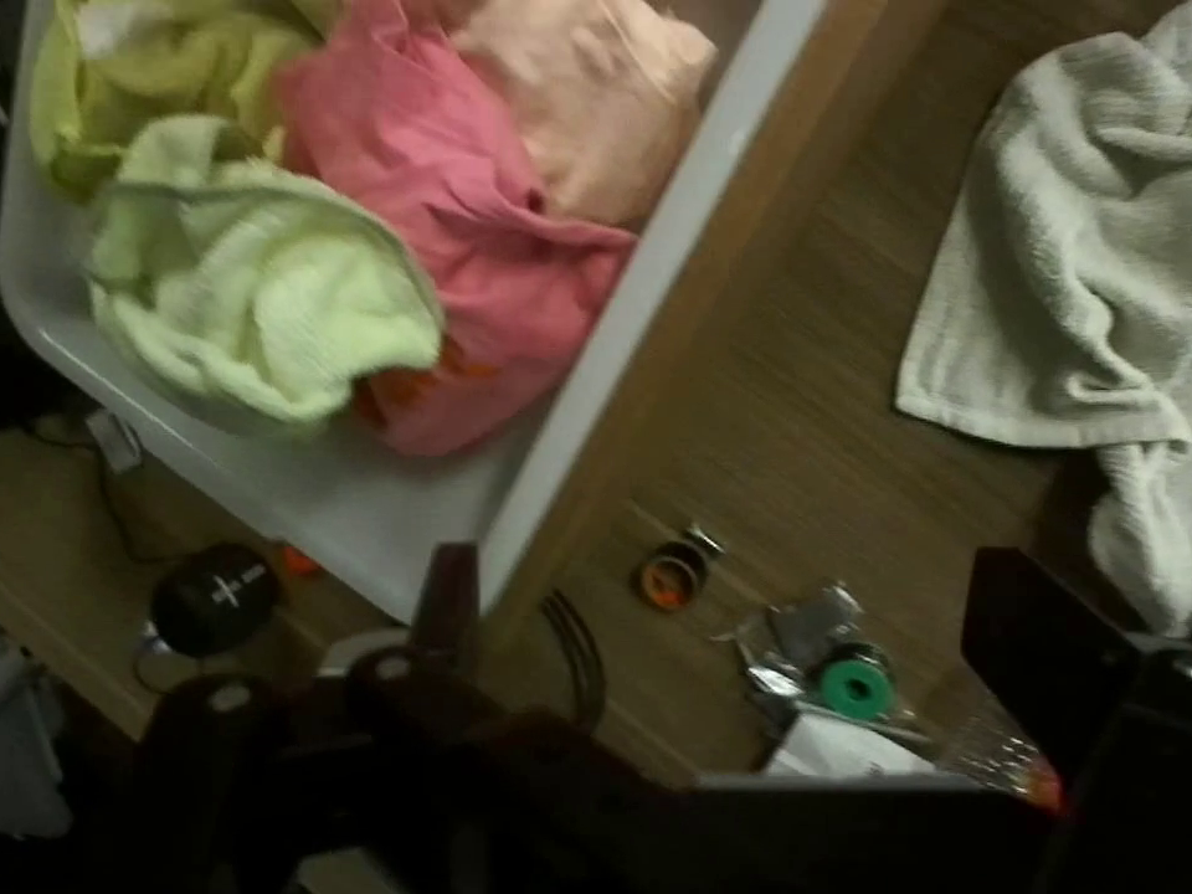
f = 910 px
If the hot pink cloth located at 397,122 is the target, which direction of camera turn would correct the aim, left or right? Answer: left
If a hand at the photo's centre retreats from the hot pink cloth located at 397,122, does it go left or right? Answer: right
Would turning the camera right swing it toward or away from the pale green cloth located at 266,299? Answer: away from
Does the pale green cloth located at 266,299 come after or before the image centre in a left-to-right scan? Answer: before
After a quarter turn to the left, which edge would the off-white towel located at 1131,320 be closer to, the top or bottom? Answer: top
